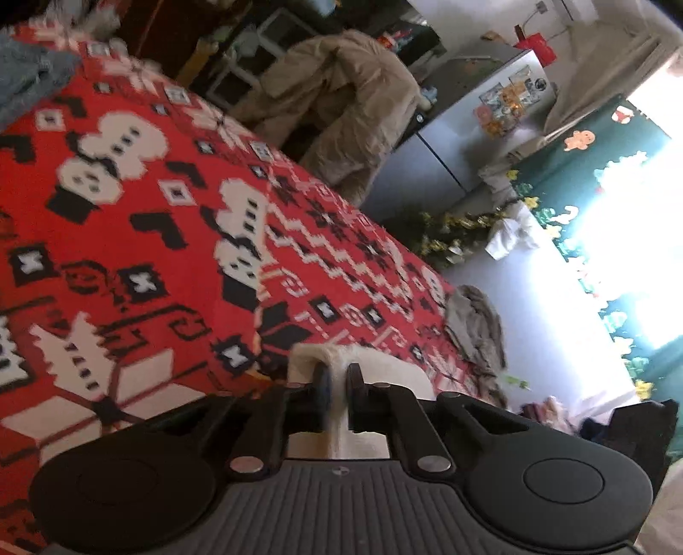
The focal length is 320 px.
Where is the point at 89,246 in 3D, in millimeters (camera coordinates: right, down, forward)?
(-138, -28, 132)

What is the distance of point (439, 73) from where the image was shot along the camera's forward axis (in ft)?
4.79

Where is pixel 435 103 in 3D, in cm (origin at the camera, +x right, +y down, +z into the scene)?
(47.3, -97.9, 134.2)

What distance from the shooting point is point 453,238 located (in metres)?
1.53

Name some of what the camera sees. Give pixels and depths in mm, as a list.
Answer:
- white garment (384, 372): 181 mm

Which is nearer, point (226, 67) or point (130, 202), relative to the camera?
point (130, 202)

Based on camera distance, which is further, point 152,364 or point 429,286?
point 429,286

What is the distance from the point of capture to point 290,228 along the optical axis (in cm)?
30.0

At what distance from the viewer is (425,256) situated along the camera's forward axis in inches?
62.43

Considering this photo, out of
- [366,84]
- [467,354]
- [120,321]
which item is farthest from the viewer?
[366,84]

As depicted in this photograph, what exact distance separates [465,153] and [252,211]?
1.57m

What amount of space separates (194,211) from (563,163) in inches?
60.81

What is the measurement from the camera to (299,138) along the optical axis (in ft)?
3.50

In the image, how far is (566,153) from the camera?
1.10 m

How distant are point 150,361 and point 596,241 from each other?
1.37 m

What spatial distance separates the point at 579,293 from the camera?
976 mm

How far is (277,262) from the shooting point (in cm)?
25.7

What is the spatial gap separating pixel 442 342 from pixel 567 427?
28.90 inches
